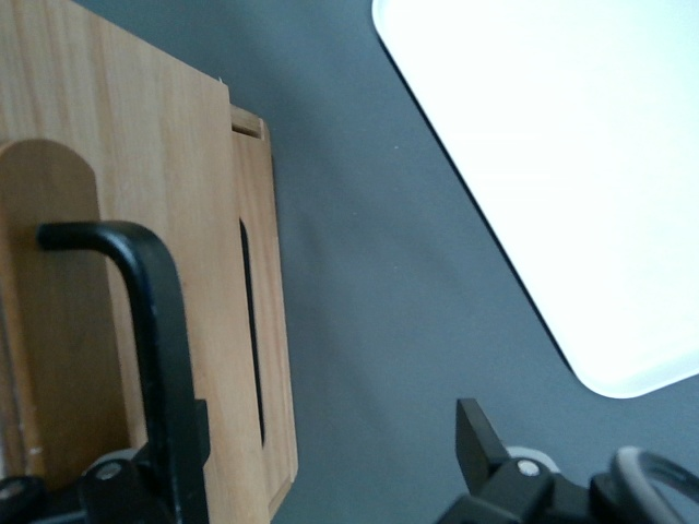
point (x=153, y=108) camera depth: 16.5 cm
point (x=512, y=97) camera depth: 32.4 cm
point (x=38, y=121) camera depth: 11.7 cm
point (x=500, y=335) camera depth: 35.4 cm
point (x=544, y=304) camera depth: 33.9 cm
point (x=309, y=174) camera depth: 37.6 cm
